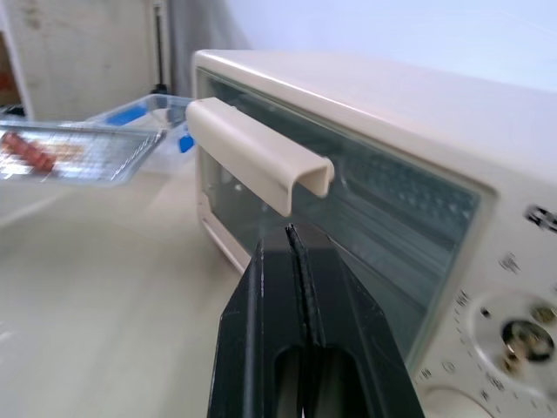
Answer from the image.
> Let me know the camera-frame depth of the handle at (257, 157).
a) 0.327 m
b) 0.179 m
b
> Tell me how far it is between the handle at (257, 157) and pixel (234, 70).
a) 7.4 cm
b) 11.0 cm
b
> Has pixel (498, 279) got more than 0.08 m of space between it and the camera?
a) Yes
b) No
a
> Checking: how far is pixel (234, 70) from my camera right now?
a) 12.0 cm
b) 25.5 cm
b
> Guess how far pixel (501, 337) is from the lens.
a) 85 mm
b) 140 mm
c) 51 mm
b
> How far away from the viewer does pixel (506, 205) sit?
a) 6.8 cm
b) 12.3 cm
b
